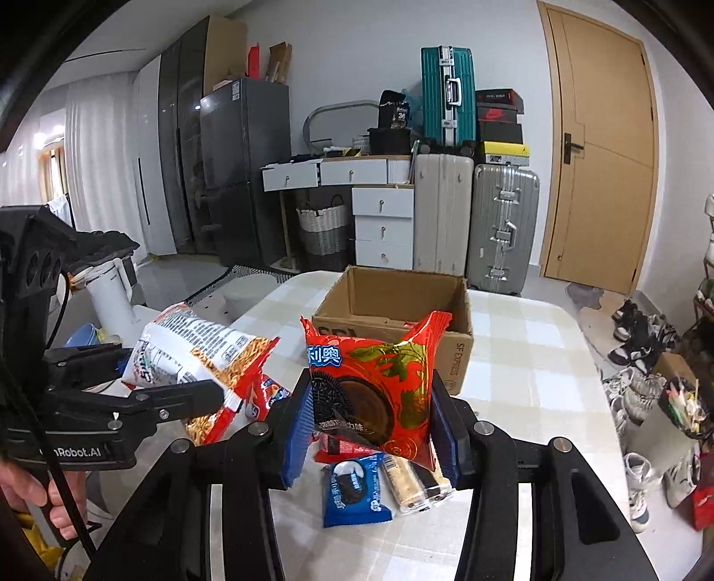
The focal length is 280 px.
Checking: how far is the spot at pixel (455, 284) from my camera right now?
About 475 mm.
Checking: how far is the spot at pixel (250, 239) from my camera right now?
About 2284 mm.
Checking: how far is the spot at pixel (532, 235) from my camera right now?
About 1457 mm.
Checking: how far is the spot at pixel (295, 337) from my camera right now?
About 516 mm.
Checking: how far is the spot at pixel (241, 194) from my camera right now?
About 2081 mm.
